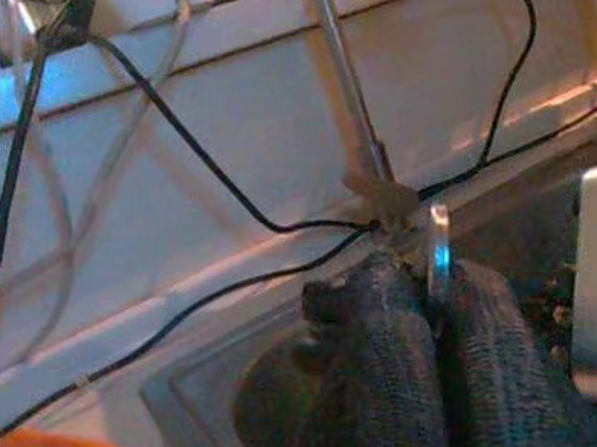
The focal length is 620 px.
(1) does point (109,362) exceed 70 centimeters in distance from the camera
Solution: no
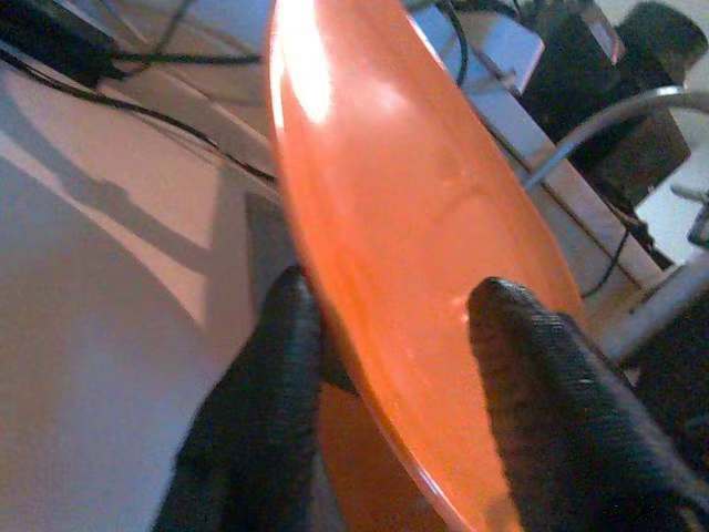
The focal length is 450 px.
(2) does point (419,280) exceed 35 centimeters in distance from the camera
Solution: no
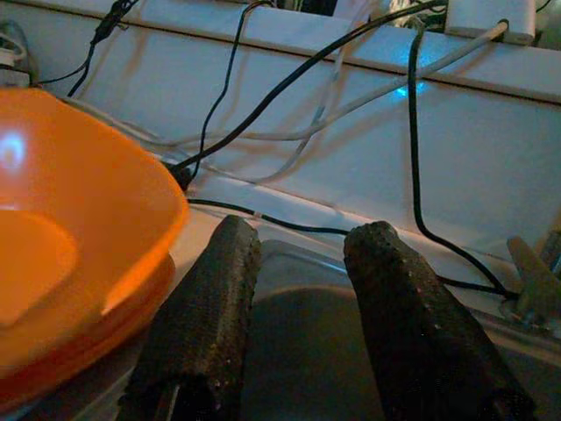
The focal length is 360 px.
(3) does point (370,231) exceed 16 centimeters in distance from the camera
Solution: no
